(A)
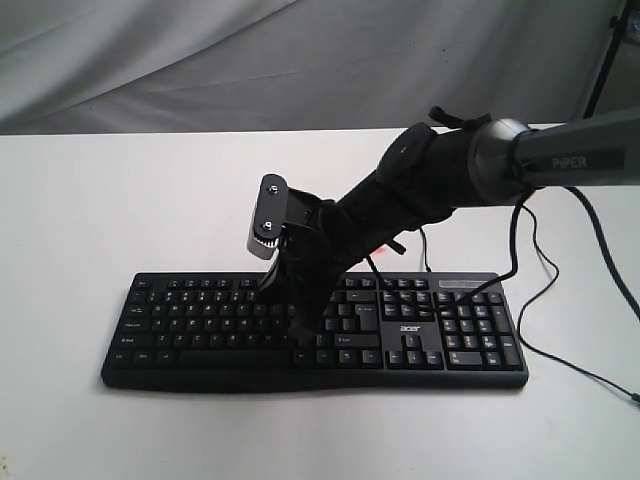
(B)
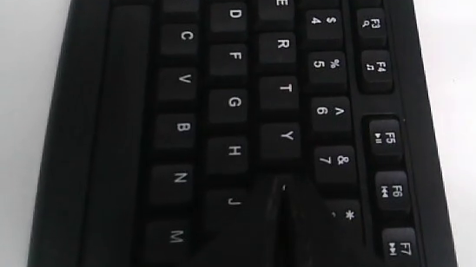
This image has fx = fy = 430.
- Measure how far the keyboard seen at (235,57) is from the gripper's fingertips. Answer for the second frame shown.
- 7.2 cm
